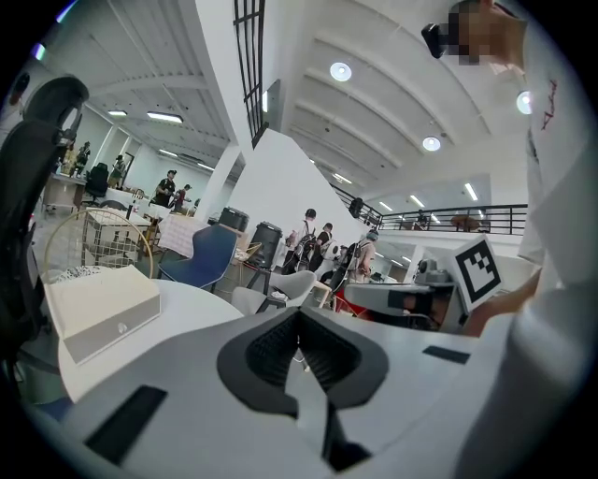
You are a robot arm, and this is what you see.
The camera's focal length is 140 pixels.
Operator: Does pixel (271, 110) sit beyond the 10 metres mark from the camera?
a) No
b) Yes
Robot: a
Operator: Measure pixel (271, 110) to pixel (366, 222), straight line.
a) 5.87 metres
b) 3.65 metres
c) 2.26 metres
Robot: a
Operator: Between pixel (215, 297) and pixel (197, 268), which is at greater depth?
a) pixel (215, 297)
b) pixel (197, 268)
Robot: b
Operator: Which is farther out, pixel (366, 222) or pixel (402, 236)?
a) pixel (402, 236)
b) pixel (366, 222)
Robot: b
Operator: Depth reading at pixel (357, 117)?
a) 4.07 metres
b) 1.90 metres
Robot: a
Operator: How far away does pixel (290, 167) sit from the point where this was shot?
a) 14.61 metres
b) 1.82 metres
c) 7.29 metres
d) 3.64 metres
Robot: d
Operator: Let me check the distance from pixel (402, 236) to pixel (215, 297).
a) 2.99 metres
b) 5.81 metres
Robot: b
